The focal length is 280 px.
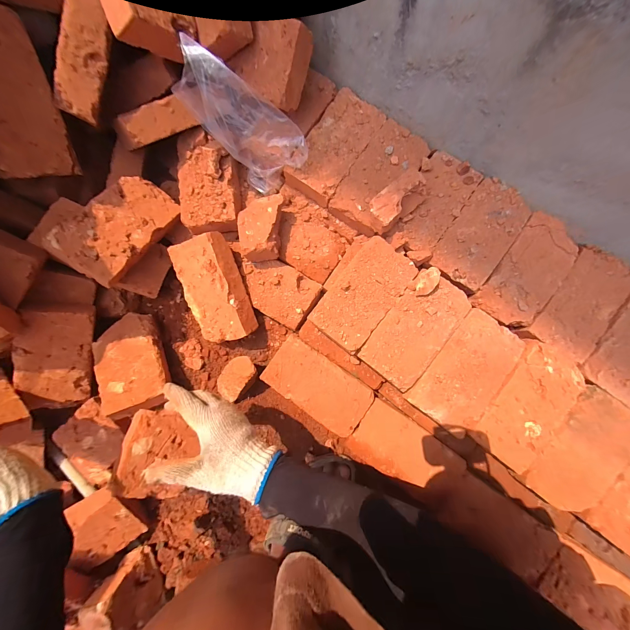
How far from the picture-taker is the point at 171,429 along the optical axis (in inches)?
16.00

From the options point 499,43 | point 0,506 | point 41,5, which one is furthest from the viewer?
point 41,5

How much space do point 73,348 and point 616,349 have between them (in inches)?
37.89

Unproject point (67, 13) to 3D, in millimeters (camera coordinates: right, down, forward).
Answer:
(-330, -401, 368)

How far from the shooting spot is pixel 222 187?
1.702 ft

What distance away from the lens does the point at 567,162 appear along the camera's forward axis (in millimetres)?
423

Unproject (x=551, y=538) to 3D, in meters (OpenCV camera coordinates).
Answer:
(0.416, 0.394, 0.486)

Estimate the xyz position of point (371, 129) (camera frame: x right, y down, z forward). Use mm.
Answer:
(108, -354, 526)

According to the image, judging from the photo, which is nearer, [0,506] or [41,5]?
[0,506]

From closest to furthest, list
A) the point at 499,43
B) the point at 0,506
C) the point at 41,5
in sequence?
1. the point at 0,506
2. the point at 499,43
3. the point at 41,5

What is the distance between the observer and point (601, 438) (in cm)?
45.2

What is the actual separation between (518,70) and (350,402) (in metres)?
0.539

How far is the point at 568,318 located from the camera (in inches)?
18.88

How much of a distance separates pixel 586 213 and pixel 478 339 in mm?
277

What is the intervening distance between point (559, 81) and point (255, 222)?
1.518 ft

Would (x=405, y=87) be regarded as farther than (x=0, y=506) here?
Yes

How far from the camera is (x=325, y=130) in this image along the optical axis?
0.530m

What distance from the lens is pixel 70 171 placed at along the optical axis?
0.471 metres

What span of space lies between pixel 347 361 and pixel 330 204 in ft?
1.004

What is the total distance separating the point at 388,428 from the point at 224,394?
1.049 ft

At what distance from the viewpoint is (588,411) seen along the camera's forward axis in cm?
45.7

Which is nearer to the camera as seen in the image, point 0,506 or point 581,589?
point 0,506

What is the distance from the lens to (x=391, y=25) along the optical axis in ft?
1.326
